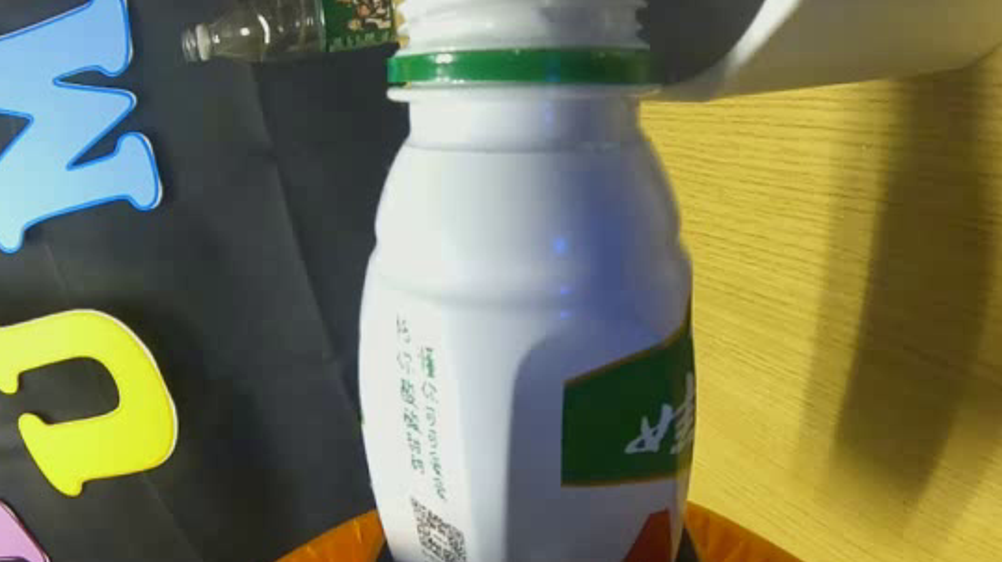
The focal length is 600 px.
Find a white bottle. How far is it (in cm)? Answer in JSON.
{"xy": [526, 360], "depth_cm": 7.5}
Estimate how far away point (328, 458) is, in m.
0.812
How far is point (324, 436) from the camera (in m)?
0.808
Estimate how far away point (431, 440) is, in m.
0.082
